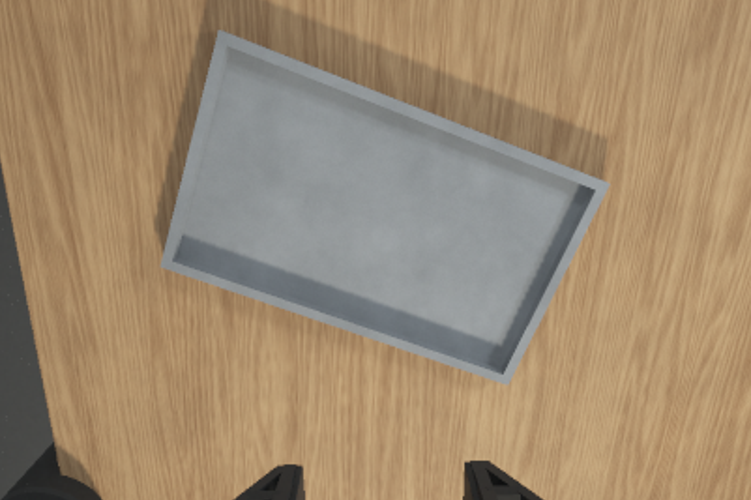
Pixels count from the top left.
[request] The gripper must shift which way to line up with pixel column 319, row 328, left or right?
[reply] left
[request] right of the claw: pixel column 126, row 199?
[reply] no
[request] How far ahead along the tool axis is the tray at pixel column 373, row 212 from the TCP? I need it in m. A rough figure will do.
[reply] 0.30
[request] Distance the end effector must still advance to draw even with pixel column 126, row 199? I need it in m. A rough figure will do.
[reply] 0.30
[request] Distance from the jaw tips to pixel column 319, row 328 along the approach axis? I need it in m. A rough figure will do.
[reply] 0.30
